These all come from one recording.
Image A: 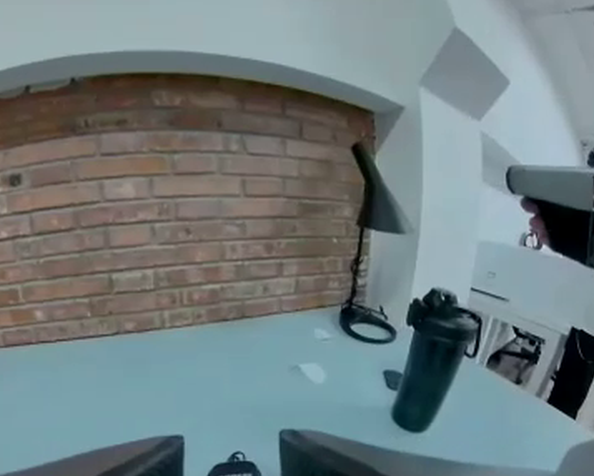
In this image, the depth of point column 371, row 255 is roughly 37.4 inches.
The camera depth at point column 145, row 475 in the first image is 1.6 inches.
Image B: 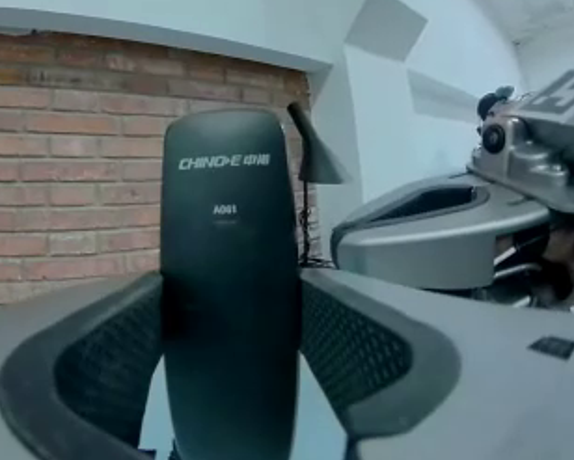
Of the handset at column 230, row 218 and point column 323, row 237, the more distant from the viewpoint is point column 323, row 237.
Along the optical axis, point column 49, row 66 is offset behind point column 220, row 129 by 13.5 inches.
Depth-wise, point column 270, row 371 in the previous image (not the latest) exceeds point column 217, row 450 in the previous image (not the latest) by 8.2 inches.
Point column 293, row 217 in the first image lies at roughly 30.6 inches from the camera.
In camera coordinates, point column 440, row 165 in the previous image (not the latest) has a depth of 32.1 inches.
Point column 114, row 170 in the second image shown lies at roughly 23.5 inches from the camera.
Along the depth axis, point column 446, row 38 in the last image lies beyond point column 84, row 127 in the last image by 38.6 inches.
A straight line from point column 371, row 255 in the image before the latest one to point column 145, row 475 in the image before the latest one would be 37.8 inches long.
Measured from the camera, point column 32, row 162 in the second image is 18.4 inches away.
